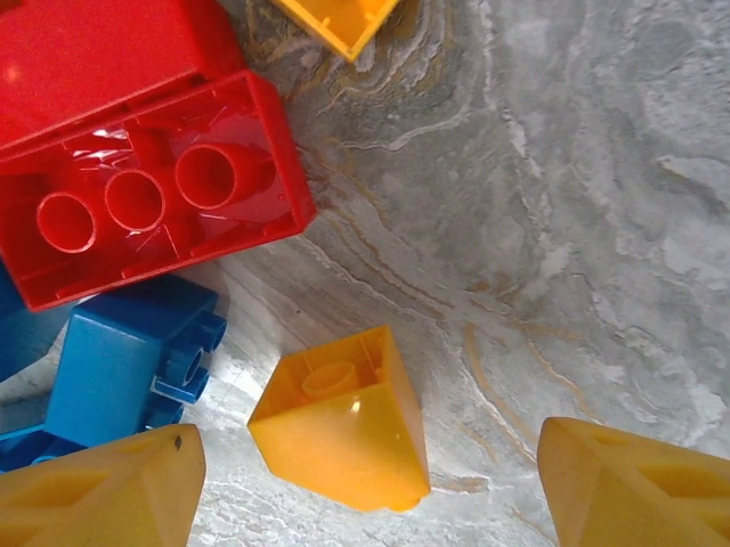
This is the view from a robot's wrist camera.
What is the depth value of the red lego at (148,194), in cm? Tell me briefly. Answer: Roughly 9.5 cm.
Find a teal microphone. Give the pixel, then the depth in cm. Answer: I can't find the teal microphone in this picture.
What's the camera depth reading for point (637,132), in cm? Tell me briefly. Answer: Approximately 10.3 cm.
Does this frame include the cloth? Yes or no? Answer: No.
Please tell me the depth of point (397,443) as seen from the camera. Give it in cm. Tell me briefly. Answer: Depth: 9.2 cm.
